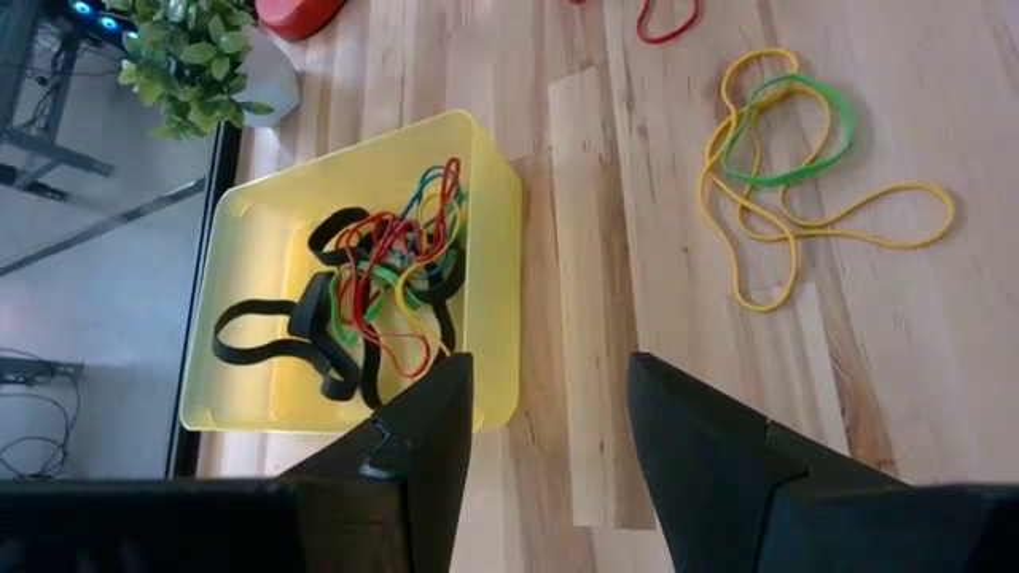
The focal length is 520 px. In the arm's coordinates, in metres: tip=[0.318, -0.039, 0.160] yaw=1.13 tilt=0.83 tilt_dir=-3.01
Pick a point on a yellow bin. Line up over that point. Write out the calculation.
Yellow bin: pixel (260, 397)
Where the gripper would land: (717, 425)
Gap right in the image ≈ -0.346 m
Gap up in the image ≈ 0.036 m
Image right, in the arm's axes = (cos(yaw), sin(yaw)) = (cos(1.13), sin(1.13)) = (0.427, 0.904)
Image up, in the arm's axes = (-sin(yaw), cos(yaw)) = (-0.904, 0.427)
Move = gap right × image right + gap up × image up = -0.346 × (0.427, 0.904) + 0.036 × (-0.904, 0.427) = (-0.180, -0.297) m
Goal = tip + move = (0.318, -0.039) + (-0.180, -0.297) = (0.138, -0.336) m
Distance to move = √((-0.180)² + (-0.297)²) = 0.347 m
Lined up already (within 0.02 m)? 0.347 ≥ 0.02, so no
